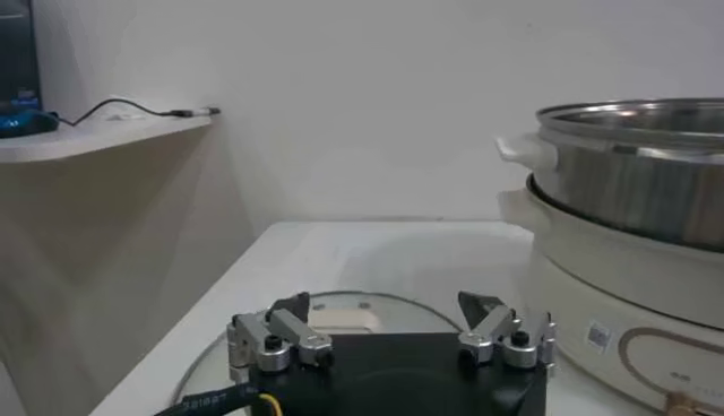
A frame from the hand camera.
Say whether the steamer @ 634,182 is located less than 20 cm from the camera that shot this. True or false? false
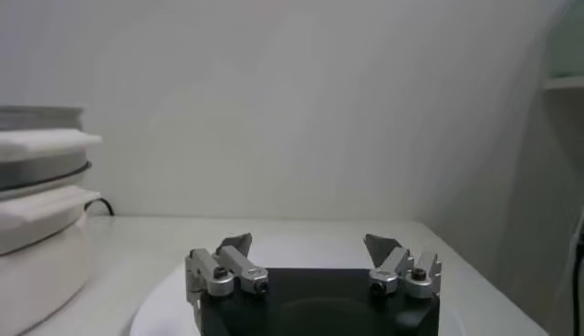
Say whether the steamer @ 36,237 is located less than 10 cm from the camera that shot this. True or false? false
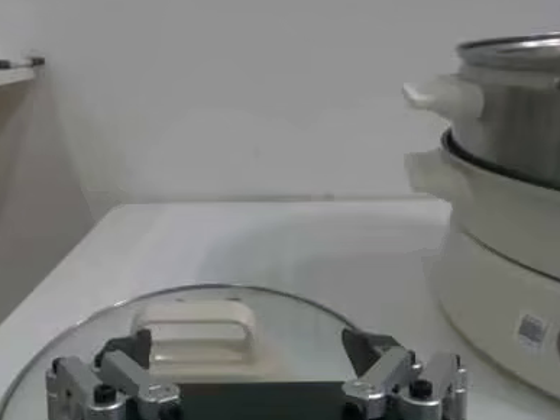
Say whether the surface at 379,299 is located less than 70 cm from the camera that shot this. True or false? true
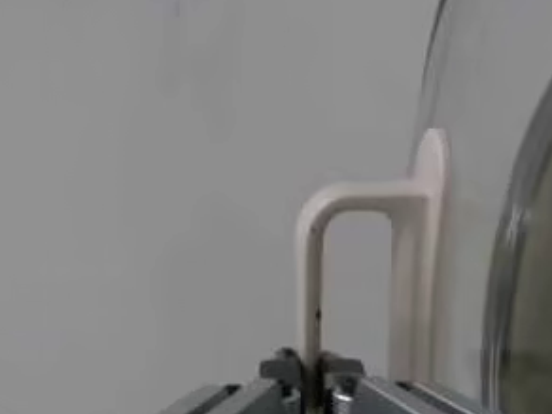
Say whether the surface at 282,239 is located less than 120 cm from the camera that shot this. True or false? true
